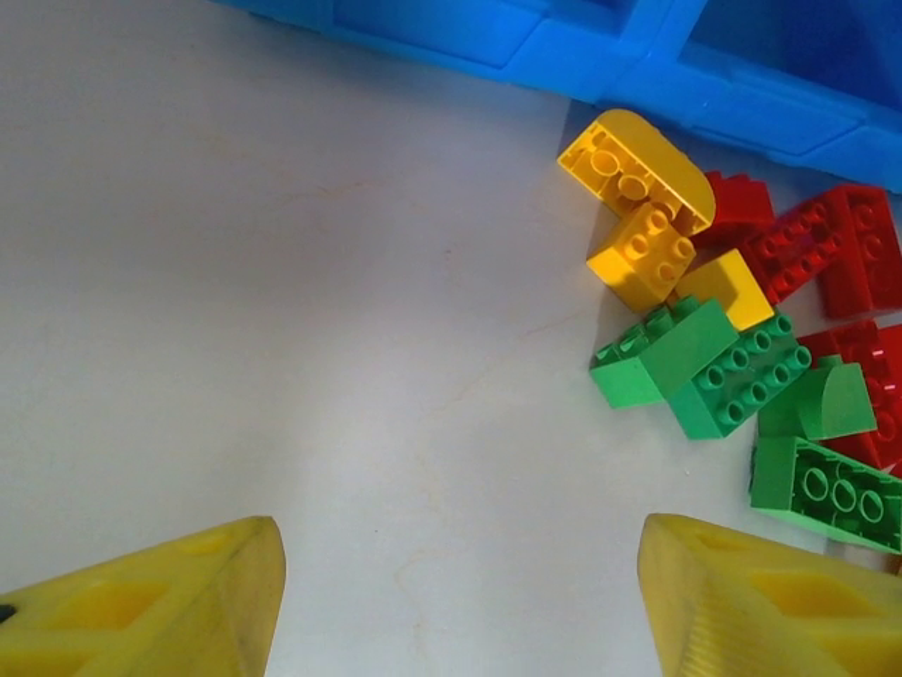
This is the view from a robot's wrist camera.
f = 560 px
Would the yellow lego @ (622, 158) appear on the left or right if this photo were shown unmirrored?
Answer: right
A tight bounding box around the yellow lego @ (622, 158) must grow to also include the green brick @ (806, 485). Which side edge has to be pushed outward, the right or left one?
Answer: right
